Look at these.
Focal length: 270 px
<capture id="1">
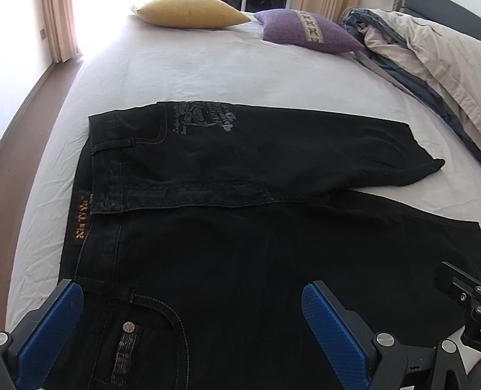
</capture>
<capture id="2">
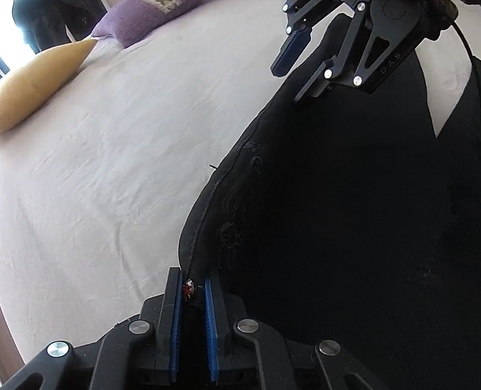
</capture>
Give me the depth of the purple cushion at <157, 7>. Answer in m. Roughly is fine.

I'd estimate 0.65 m.

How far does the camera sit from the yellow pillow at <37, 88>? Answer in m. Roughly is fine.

Close to 0.47 m.

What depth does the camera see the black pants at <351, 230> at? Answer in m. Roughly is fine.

0.17 m, roughly.

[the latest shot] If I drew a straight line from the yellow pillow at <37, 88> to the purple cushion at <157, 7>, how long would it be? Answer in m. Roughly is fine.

Estimated: 0.44 m.

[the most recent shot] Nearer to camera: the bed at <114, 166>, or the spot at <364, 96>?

That would be the spot at <364, 96>.

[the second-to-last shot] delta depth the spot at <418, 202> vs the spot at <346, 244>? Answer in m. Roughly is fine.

The spot at <418, 202> is farther by 0.12 m.

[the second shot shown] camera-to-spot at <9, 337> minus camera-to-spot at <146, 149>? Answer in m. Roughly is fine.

0.37 m farther.

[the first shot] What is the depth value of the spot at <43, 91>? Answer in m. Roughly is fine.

Depth: 1.35 m.

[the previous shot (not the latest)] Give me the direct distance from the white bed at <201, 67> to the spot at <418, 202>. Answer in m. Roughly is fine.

Looks like 0.55 m.

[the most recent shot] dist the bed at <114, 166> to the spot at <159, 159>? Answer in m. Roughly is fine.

It's about 0.07 m.

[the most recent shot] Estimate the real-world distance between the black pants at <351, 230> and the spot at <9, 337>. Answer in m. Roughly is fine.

Approximately 1.34 m.

